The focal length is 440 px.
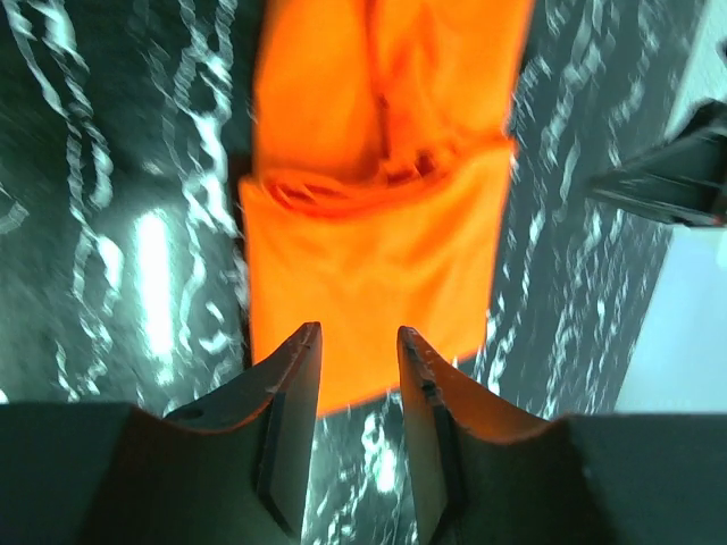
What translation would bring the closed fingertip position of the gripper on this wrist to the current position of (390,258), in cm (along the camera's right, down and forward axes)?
(1.9, -3.2, 15.7)

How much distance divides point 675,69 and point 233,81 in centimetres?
52.9

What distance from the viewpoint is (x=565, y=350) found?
574 mm

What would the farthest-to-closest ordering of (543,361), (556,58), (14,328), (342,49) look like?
(543,361), (556,58), (342,49), (14,328)

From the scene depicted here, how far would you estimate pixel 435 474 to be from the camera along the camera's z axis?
6.1cm

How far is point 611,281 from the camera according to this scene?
59.1 centimetres

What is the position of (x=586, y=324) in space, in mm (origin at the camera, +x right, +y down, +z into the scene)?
(296, 63, 589)

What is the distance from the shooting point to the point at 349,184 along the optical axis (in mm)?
264

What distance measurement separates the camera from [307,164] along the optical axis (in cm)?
25.2

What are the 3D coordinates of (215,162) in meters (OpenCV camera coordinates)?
(-0.079, -0.060, 0.233)

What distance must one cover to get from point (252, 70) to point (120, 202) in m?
0.094

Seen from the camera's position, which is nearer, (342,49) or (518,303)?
(342,49)

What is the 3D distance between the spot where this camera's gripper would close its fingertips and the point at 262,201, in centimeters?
11.6

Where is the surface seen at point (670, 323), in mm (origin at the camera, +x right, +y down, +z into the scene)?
(520, 79, 746)

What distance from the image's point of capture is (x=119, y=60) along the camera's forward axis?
194mm

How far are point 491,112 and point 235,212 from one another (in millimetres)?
197

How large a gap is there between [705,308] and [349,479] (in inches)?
25.99

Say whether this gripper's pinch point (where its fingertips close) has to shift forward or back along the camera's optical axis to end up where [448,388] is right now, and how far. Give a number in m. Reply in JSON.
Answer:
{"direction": "back", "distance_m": 0.059}

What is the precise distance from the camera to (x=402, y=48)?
25.8 cm

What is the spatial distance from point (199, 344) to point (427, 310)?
6.71 inches

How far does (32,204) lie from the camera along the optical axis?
0.192 m

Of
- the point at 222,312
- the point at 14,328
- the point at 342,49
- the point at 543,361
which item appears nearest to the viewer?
the point at 14,328

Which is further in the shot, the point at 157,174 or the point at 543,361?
the point at 543,361

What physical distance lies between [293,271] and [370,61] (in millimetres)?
130

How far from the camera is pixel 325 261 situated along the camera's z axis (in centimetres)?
27.6

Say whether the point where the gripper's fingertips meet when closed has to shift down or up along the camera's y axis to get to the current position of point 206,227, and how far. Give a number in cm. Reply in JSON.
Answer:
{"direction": "up", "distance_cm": 4.6}
